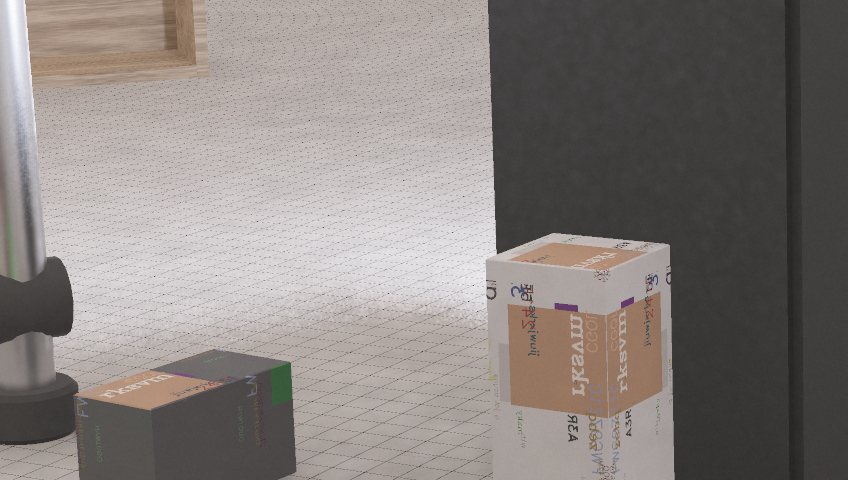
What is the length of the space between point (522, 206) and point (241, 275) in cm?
63.2

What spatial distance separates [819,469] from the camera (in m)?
1.441

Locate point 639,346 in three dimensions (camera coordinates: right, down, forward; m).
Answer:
(0.115, 0.057, 1.379)

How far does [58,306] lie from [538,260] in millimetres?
506

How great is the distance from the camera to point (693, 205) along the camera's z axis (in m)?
1.492

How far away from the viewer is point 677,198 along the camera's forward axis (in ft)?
4.941

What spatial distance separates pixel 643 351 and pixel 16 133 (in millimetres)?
551

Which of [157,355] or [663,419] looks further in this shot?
[157,355]

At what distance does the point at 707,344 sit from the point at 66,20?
85.50 inches

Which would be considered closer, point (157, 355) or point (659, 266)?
point (659, 266)

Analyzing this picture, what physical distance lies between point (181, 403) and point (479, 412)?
0.286 meters

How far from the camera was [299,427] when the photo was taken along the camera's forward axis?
178.8 centimetres

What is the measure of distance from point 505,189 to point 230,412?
0.232m

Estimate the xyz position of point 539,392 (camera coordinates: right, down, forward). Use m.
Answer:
(0.062, 0.081, 1.379)

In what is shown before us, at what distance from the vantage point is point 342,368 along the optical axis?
193.8cm

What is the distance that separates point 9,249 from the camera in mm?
1757

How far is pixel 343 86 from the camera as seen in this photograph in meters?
3.296

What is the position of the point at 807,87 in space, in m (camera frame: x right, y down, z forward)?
(0.206, -0.082, 1.393)

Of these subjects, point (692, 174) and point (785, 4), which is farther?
point (692, 174)

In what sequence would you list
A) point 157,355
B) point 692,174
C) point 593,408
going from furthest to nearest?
point 157,355
point 692,174
point 593,408

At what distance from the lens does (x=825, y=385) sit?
143.3 centimetres

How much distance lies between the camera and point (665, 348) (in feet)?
4.607

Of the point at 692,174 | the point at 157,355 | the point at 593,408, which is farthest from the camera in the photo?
the point at 157,355
